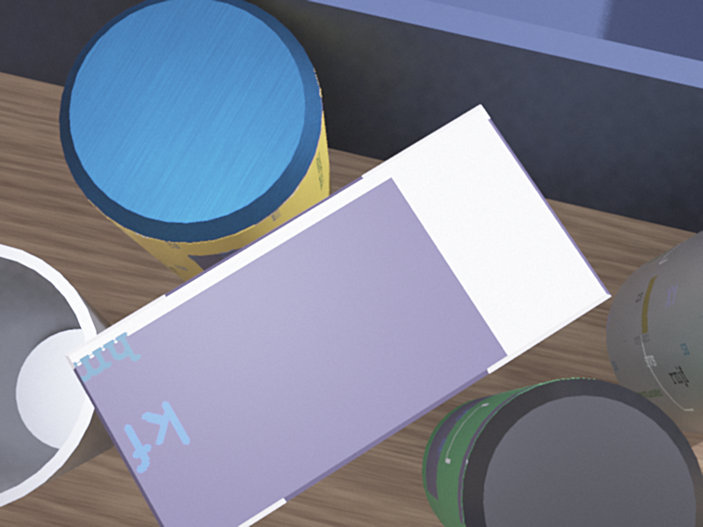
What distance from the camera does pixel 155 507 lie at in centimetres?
14.3

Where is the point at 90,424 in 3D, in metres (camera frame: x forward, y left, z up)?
(0.232, 0.069, -0.043)

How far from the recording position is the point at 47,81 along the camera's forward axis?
0.34m

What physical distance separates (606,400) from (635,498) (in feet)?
0.07

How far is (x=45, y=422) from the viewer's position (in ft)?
1.05

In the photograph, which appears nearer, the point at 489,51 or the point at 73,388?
the point at 489,51

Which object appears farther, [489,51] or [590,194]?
[590,194]

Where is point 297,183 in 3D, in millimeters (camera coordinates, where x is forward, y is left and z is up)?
(216, 13, 20)

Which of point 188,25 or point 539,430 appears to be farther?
point 188,25

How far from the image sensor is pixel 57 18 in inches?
10.88

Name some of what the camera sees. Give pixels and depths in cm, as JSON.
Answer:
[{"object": "can", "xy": [195, 128], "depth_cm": 21.5}]

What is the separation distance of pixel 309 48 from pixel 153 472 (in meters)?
0.15

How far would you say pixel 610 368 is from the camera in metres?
0.32

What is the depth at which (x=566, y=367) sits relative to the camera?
12.78 inches

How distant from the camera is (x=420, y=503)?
1.038 ft

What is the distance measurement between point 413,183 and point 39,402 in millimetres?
218

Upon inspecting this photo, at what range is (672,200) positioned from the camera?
0.997ft

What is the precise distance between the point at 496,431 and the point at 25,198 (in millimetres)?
224
